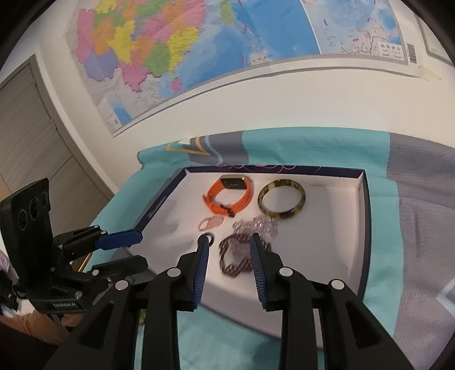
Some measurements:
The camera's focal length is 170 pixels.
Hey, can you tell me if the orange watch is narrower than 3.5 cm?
no

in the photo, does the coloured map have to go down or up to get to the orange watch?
down

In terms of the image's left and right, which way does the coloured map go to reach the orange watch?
right

